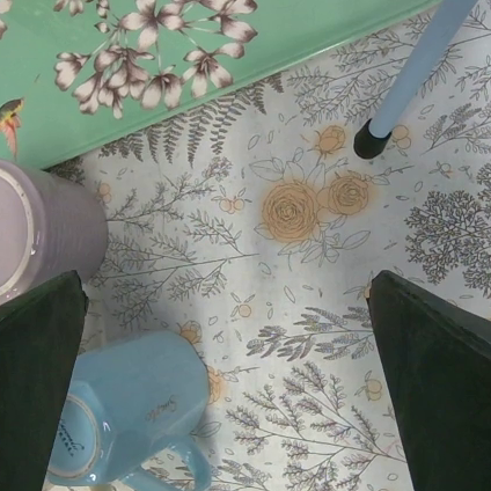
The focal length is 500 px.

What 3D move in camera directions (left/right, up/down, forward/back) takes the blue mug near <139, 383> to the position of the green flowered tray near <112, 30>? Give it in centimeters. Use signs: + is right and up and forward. -3.9, 25.3, 9.6
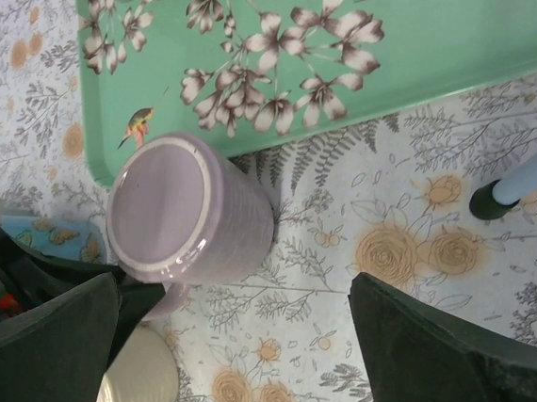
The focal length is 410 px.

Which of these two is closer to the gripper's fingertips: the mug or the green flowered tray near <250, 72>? mug
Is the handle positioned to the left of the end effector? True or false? true
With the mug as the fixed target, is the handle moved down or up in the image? up
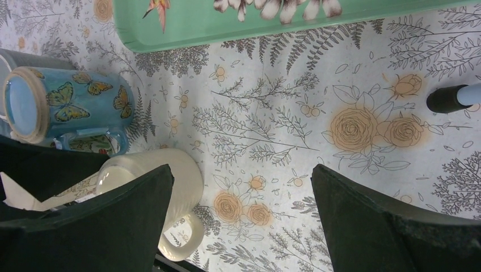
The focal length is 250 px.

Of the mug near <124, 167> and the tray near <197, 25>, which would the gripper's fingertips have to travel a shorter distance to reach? mug
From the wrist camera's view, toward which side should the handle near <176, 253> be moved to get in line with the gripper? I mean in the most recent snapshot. right
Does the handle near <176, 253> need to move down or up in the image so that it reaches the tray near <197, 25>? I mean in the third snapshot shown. up
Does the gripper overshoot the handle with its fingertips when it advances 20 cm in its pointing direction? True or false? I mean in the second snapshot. true
